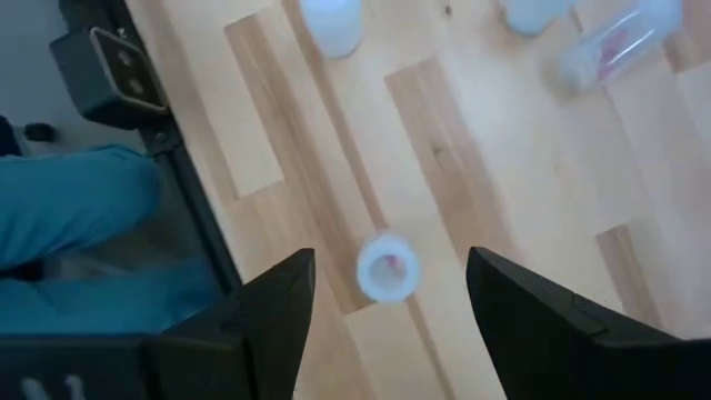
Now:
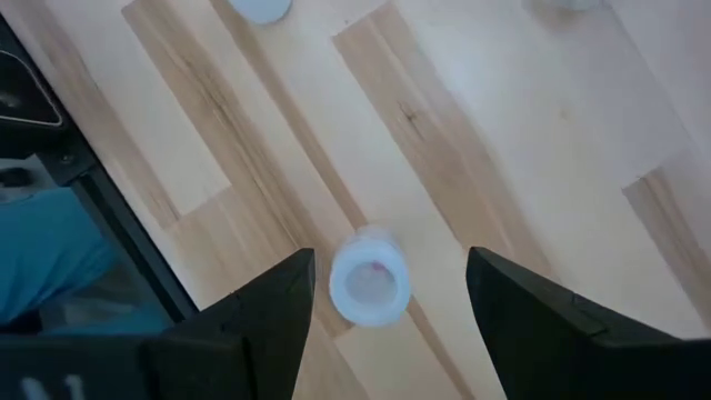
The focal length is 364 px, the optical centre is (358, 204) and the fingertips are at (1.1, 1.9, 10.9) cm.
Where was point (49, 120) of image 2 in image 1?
[157, 104]
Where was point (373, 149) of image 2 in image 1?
[402, 171]
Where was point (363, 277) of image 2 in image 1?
[384, 266]
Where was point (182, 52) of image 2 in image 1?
[265, 69]
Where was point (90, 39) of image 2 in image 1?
[195, 46]
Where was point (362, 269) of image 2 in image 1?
[383, 259]
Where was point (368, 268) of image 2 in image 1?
[388, 259]
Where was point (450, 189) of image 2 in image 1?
[458, 213]
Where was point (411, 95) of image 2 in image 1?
[440, 132]
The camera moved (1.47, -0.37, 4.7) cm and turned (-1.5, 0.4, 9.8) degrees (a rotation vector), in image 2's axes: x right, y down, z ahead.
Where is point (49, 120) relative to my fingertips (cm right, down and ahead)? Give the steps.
Match in image 1: (157, 104)
Lens distortion: small
Corrected for the turn = (157, 104) rotated by (1.5, -0.4, -9.8) degrees = (137, 130)
Parallax in x = 137 − 49 = 88 px
Pixels from centre = 137 − 358 = -221 px
Depth = (focal length × move right − pixels from centre × move ahead) ÷ parallax = (364 × 1.47 − (-221) × 4.7) ÷ 88 = (535.08 − (-1038.7)) ÷ 88 = 1573.78 ÷ 88 = 17.9 cm
Right of the camera ≈ -15.4 cm
Down from the camera ≈ -4.2 cm
Offset = (right, down, depth) − fingertips = (-15.4, -4.2, 17.9) − (1.1, 1.9, 10.9) = (-16.5, -6.1, 7.0) cm
Would the fingertips close on that exact spot? no
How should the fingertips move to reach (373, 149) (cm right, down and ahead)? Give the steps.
Match in image 1: (402, 171)
Lens distortion: small
Corrected for the turn = (402, 171) rotated by (1.5, -0.4, -9.8) degrees = (392, 155)
Parallax in x = 392 − 373 = 19 px
Pixels from centre = 392 − 358 = 34 px
Depth = (focal length × move right − pixels from centre × move ahead) ÷ parallax = (364 × 1.47 − 34 × 4.7) ÷ 19 = (535.08 − 159.8) ÷ 19 = 375.28 ÷ 19 = 19.8 cm
Right of the camera = (x − centre x) × depth ÷ focal length = (373 − 358) × 19.8 ÷ 364 = 0.8 cm
Down from the camera = (y − centre y) × depth ÷ focal length = (149 − 204) × 19.8 ÷ 364 = -3.0 cm
Offset = (right, down, depth) − fingertips = (0.8, -3.0, 19.8) − (1.1, 1.9, 10.9) = (-0.3, -4.9, 8.9) cm
Would the fingertips close on that exact spot? no
